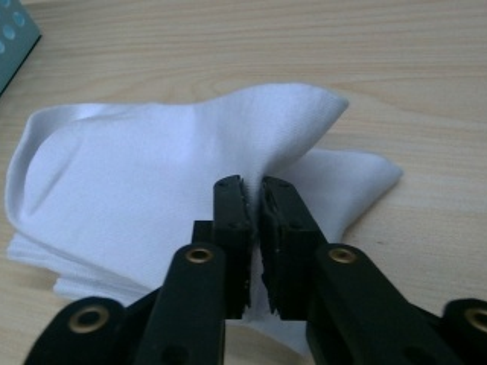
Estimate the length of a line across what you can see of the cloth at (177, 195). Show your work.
Real span ≈ 19.1 cm
Edges: (7, 213), (400, 173)
Apparent span = √((400 − 7)² + (213 − 173)²) = 395 px
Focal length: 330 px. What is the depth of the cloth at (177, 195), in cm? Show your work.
Depth = focal length × real span ÷ apparent span = 330 × 19.1 ÷ 395 = 16.0 cm
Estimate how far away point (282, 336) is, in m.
0.099
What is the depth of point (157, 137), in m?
0.164
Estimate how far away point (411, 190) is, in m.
0.142
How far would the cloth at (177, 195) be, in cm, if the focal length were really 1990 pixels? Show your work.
Depth = focal length × real span ÷ apparent span = 1990 × 19.1 ÷ 395 = 96.2 cm
